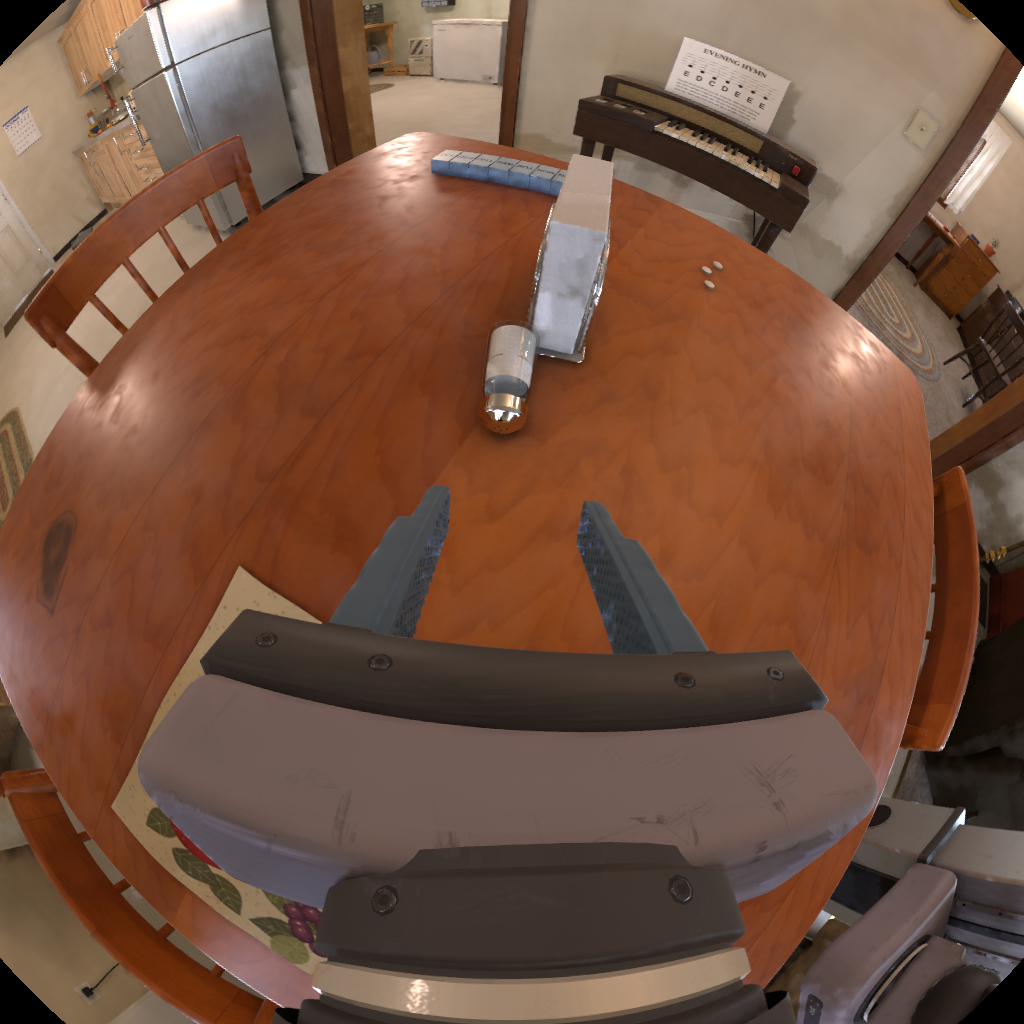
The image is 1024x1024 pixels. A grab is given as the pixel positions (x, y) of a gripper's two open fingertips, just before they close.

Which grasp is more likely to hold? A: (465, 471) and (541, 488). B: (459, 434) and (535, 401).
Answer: B

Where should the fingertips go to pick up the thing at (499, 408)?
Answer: [[461, 424], [542, 427]]

